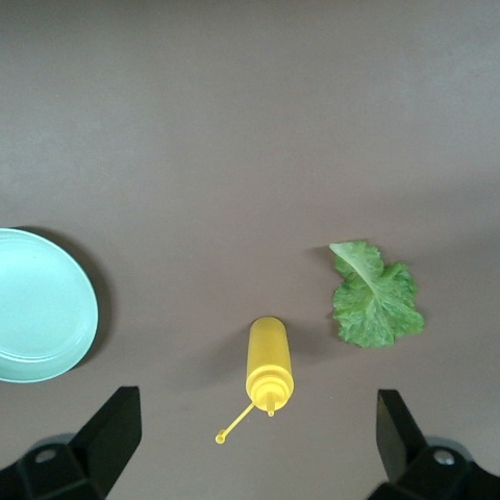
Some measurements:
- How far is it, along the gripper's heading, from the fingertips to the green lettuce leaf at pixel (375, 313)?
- 13.8 inches
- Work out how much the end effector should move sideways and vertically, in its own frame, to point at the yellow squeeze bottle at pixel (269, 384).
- left 0.2 inches; down 3.7 inches
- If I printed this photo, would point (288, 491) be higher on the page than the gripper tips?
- no
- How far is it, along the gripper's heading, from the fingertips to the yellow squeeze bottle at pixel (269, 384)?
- 8.4 inches
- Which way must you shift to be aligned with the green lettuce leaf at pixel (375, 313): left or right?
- right
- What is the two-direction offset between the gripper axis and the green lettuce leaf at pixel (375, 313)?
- right 5.0 inches; down 2.4 inches
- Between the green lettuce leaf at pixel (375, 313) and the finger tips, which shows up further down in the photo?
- the finger tips
